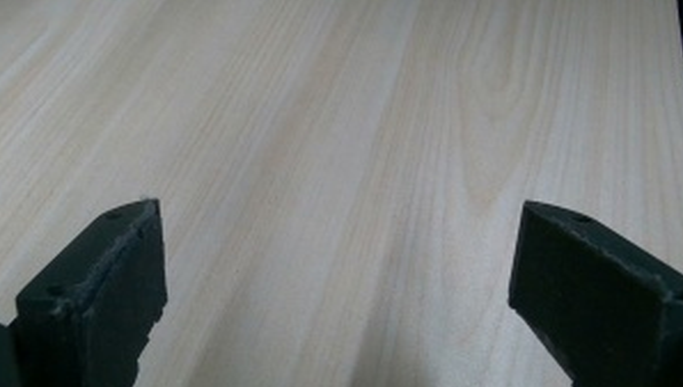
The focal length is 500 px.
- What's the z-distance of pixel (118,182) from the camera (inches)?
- 5.6 inches.
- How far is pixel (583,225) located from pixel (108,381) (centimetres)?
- 7.9 centimetres.
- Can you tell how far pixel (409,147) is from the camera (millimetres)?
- 166 millimetres.
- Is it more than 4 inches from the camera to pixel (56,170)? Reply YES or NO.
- YES.
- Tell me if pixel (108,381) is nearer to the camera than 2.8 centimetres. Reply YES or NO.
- NO.
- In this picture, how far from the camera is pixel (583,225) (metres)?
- 0.088 metres.
